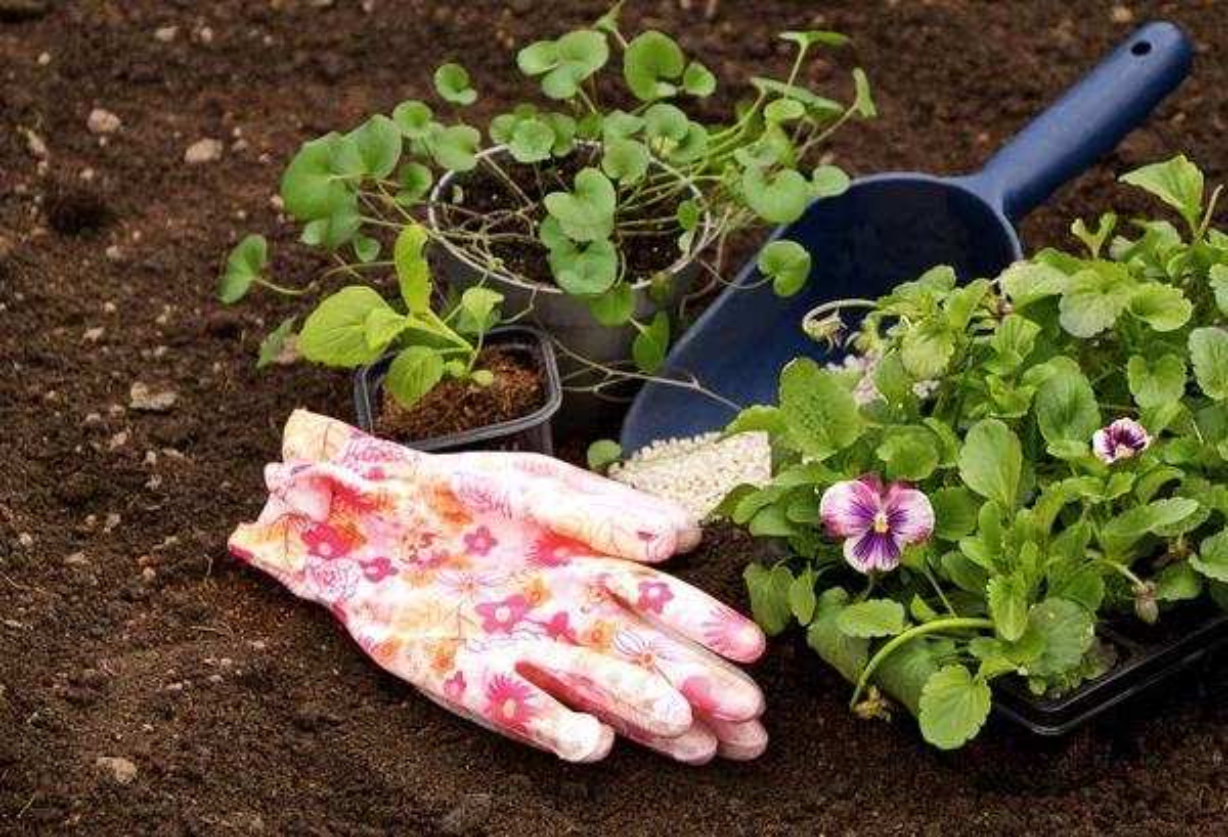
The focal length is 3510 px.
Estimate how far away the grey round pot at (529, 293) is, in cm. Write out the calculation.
Edges: (448, 170), (625, 409)
Physical span ≈ 13.4 cm
Span in pixels = √((625 - 448)² + (409 - 170)²) = 297 px
Distance from the camera = focal length · physical span / span in pixels = 3510 · 13.4 / 297 = 158.4 cm
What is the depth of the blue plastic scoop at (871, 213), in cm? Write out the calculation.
Edges: (637, 396), (1185, 76)
Physical span ≈ 28.8 cm
Span in pixels = √((1185 - 637)² + (396 - 76)²) = 635 px
Distance from the camera = focal length · physical span / span in pixels = 3510 · 28.8 / 635 = 159.2 cm
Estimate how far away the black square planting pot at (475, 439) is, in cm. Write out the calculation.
Edges: (352, 387), (562, 389)
Physical span ≈ 9.2 cm
Span in pixels = √((562 - 352)² + (389 - 387)²) = 210 px
Distance from the camera = focal length · physical span / span in pixels = 3510 · 9.2 / 210 = 153.8 cm
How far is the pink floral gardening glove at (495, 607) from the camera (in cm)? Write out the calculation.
Edges: (232, 532), (766, 739)
Physical span ≈ 24.1 cm
Span in pixels = √((766 - 232)² + (739 - 532)²) = 573 px
Distance from the camera = focal length · physical span / span in pixels = 3510 · 24.1 / 573 = 147.6 cm
